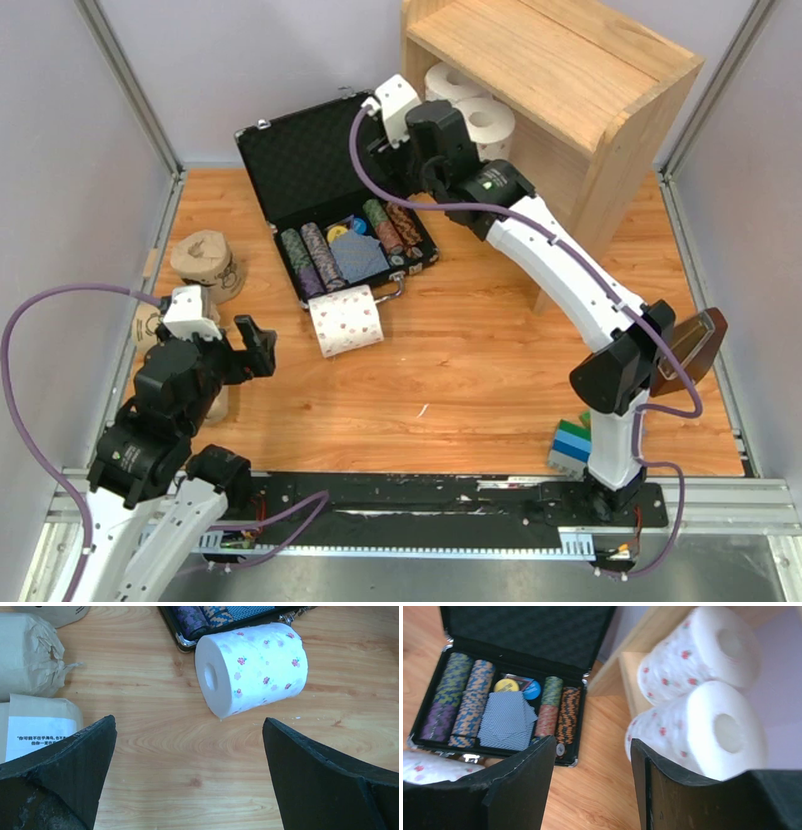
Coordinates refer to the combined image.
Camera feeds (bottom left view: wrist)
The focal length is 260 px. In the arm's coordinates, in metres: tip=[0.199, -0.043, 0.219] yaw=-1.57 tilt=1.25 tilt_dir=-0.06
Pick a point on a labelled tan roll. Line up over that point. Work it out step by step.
Labelled tan roll: pixel (17, 732)
Going straight down, the gripper lands at: (155, 760)
Gap right in the image ≈ -0.130 m
Gap up in the image ≈ 0.007 m
Image right, in the arm's axes = (cos(yaw), sin(yaw)) = (cos(-1.57), sin(-1.57)) = (0.001, -1.000)
Image up, in the arm's axes = (-sin(yaw), cos(yaw)) = (1.000, 0.001)
Move = gap right × image right + gap up × image up = -0.130 × (0.001, -1.000) + 0.007 × (1.000, 0.001) = (0.007, 0.130) m
New position = tip + move = (0.199, -0.043) + (0.007, 0.130) = (0.206, 0.087) m
Length of the move = √(0.007² + 0.130²) = 0.130 m
Lined up already (within 0.02 m)? 0.130 ≥ 0.02, so no
